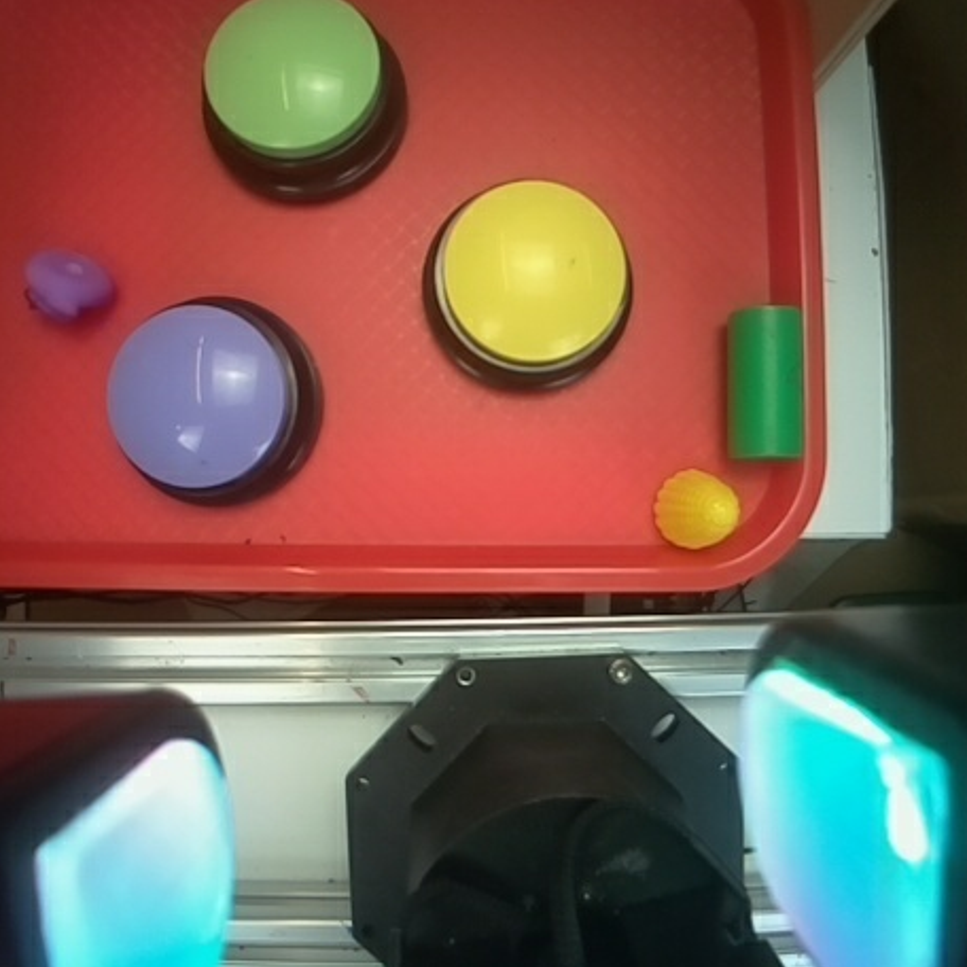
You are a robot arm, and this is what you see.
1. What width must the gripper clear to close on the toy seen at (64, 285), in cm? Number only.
3.2
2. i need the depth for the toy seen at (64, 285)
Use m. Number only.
0.279
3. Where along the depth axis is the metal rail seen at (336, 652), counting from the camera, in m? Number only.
0.295
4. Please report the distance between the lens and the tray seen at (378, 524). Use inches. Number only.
11.9
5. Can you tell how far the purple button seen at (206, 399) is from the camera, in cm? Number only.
27.0
